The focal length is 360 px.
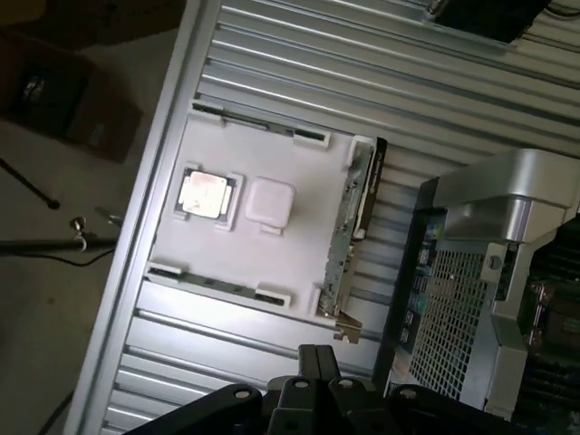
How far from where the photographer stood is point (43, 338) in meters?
1.20

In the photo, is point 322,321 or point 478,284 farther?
point 322,321

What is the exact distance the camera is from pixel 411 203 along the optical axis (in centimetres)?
38.0

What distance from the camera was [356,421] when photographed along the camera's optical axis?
84 millimetres

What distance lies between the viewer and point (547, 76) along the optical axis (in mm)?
385

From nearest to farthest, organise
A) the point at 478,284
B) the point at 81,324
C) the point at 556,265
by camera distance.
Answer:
1. the point at 478,284
2. the point at 556,265
3. the point at 81,324

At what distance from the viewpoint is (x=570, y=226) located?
1.170 ft

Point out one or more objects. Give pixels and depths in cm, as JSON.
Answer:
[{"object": "computer case", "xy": [480, 299], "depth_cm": 23.5}, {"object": "white tray", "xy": [227, 263], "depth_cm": 36.8}, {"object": "ram", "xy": [349, 232], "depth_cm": 30.1}]

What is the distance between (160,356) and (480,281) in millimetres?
313

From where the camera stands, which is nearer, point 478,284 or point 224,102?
point 478,284

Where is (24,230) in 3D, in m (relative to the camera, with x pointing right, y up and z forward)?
(-0.931, -0.031, 1.238)

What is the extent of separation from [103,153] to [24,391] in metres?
0.85

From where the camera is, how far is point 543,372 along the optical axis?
35.3cm

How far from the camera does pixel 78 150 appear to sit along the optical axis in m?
1.25

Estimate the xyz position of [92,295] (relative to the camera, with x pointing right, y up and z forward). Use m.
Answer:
(-0.667, -0.252, 1.202)

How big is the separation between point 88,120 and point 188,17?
750mm

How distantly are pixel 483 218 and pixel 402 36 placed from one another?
0.795ft

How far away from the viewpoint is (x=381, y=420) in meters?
0.09
